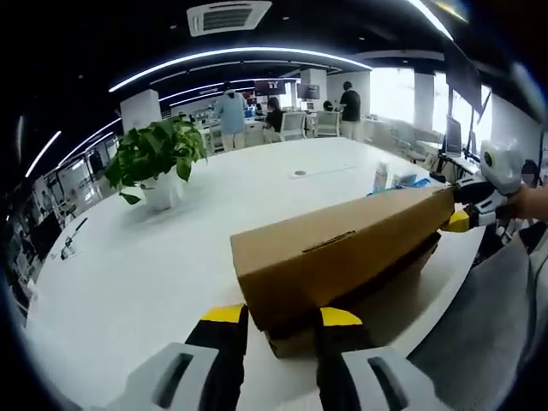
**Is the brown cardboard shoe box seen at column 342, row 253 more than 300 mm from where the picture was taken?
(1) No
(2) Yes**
1

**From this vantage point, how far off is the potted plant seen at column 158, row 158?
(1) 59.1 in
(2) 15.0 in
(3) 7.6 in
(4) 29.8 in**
2

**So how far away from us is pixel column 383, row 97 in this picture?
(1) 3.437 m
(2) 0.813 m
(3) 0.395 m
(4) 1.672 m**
1

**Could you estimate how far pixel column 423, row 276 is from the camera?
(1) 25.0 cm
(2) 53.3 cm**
1

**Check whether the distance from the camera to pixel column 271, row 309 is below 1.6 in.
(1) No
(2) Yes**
1

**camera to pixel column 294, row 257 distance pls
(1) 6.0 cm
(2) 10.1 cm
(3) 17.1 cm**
2

